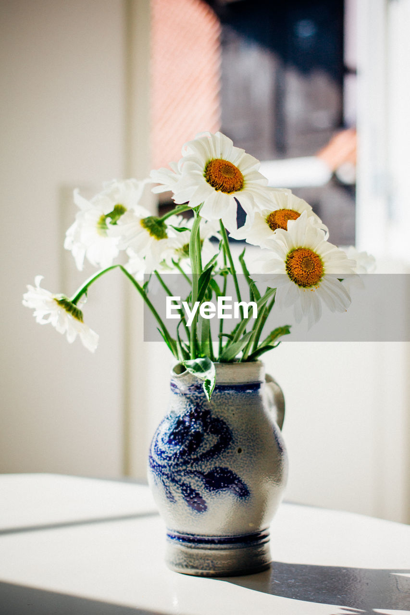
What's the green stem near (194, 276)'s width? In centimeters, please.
0.5 centimeters
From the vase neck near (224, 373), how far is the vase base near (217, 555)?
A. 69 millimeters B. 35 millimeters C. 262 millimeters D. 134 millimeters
D
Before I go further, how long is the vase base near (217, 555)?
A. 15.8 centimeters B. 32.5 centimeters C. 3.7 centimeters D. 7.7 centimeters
D
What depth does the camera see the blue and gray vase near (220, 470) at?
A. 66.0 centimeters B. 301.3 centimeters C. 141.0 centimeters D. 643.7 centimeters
A
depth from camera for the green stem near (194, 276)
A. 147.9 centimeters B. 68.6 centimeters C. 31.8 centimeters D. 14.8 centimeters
B
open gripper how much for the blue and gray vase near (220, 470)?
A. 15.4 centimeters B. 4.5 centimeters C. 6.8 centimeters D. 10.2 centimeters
D
